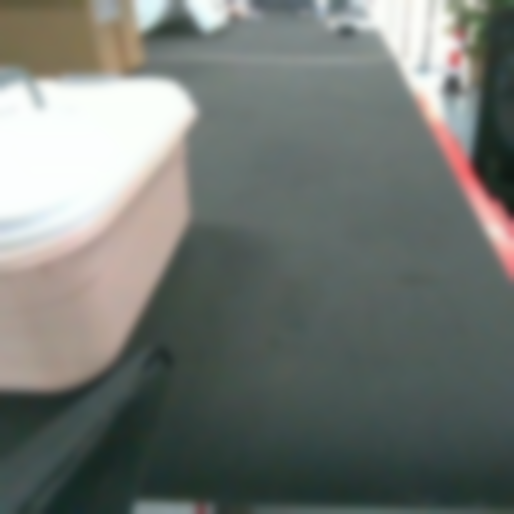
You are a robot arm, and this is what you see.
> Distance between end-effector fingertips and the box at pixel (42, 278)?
The gap from the gripper tips to the box at pixel (42, 278) is around 0.258 meters.
